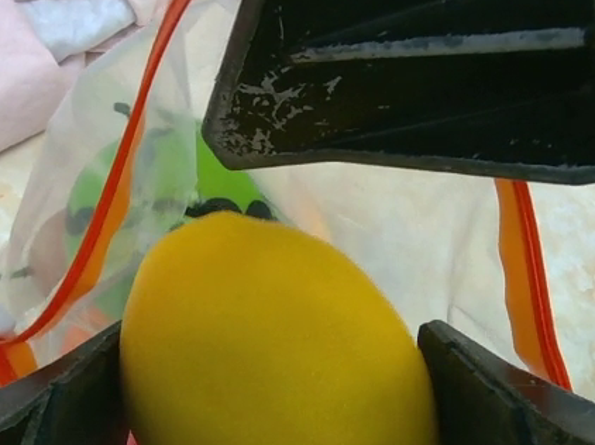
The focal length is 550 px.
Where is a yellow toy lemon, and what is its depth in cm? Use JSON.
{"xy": [278, 393], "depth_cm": 10.9}
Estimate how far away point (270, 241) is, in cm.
12.9
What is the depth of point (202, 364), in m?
0.113
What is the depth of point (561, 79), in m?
0.079
